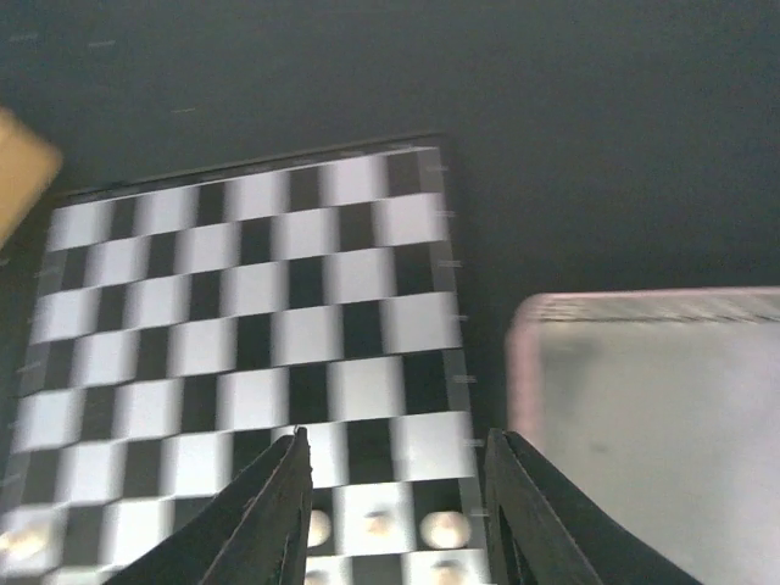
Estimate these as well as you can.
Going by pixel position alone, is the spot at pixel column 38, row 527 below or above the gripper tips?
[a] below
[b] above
a
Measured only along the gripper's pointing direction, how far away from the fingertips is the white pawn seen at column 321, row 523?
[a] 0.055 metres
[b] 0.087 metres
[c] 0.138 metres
b
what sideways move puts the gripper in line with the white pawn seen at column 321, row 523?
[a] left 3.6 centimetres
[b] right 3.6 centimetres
a
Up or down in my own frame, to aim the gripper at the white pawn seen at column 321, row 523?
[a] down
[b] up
a
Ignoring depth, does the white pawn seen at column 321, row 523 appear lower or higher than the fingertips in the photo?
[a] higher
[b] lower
b
